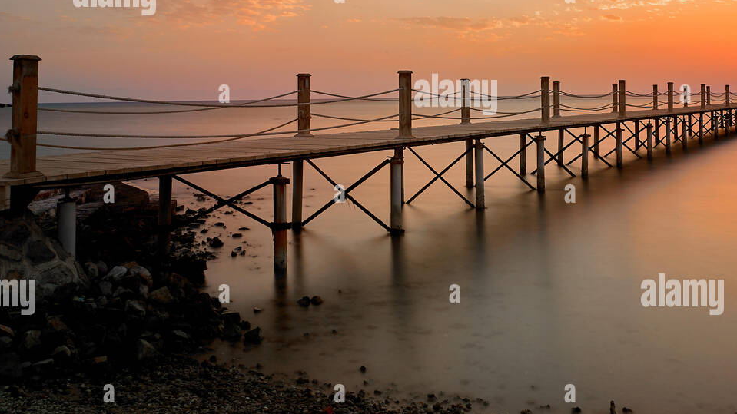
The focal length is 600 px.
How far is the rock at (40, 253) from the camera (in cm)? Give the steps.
Opposite edges: (25, 252), (56, 252)
True span ≈ 34.5 cm
Apparent span = 56 − 25 = 31 px
Depth = focal length × true span ÷ apparent span = 600 × 34.5 ÷ 31 = 667.7 cm
